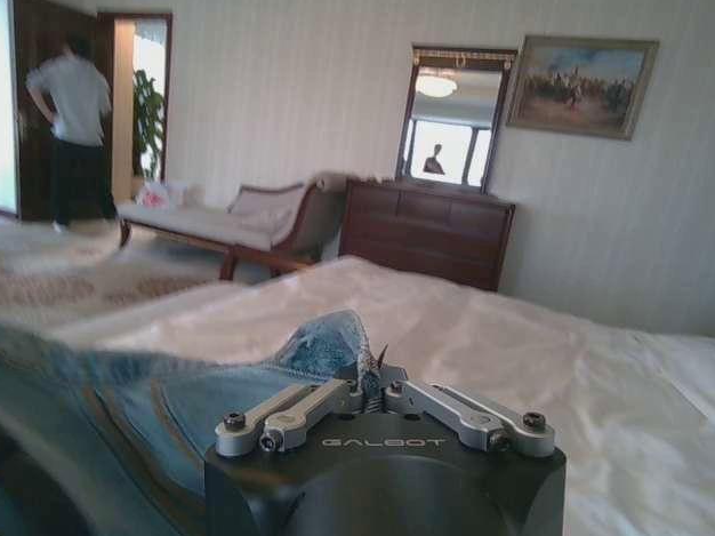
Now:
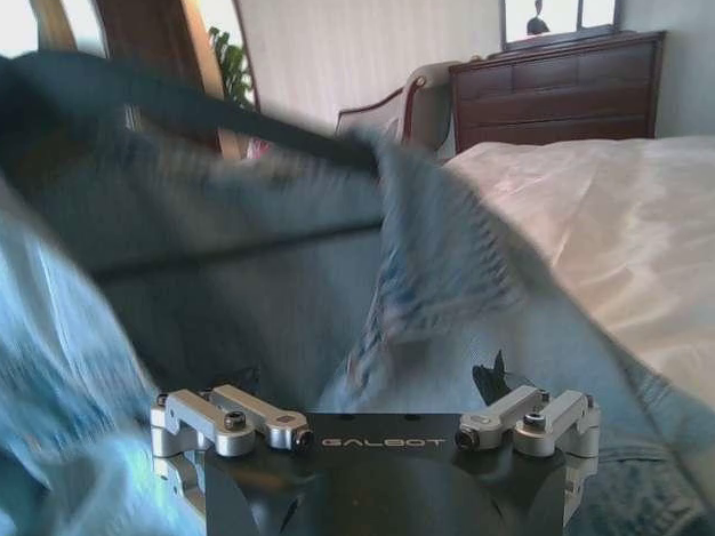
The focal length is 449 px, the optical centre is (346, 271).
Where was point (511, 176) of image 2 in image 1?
[361, 296]
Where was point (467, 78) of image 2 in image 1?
[361, 193]
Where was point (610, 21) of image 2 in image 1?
[480, 184]
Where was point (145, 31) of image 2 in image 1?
[64, 50]
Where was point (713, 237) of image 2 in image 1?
[485, 392]
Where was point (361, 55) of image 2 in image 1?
[275, 143]
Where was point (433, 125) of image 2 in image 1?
[323, 224]
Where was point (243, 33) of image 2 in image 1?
[167, 88]
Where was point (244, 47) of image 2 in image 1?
[165, 100]
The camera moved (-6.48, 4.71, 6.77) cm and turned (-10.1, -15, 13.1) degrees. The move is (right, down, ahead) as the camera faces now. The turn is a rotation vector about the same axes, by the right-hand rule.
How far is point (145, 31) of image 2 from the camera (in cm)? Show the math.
Same point in image 1: (64, 50)
Lens distortion: small
Without the rotation = (64, 50) rotated by (10.1, 15, -13.1) degrees = (143, 38)
Disparity in y = 38 - 31 = 7 px, too small to triangulate
Estimated depth ≈ 418.5 cm
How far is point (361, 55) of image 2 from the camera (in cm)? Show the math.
Same point in image 1: (275, 143)
Lens distortion: small
Without the rotation = (275, 143) rotated by (10.1, 15, -13.1) degrees = (354, 62)
Disparity in x = 354 - 361 = -7 px, too small to triangulate
Estimated depth ≈ 365.0 cm
